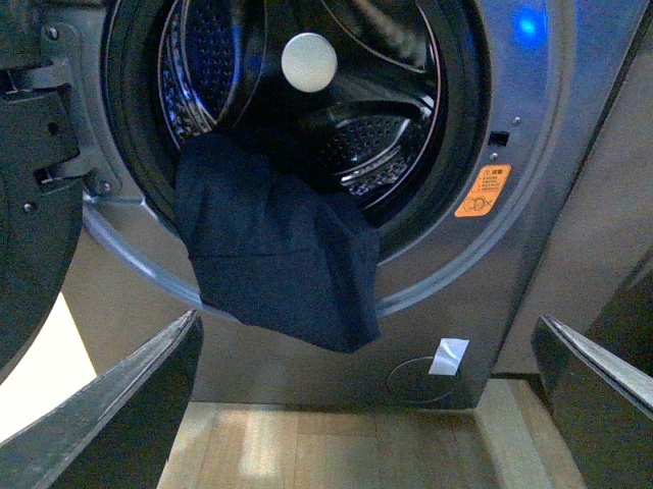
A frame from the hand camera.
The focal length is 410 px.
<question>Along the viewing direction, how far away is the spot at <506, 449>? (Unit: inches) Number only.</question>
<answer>24.8</answer>
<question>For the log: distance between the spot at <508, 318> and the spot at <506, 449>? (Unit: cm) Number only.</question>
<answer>25.7</answer>
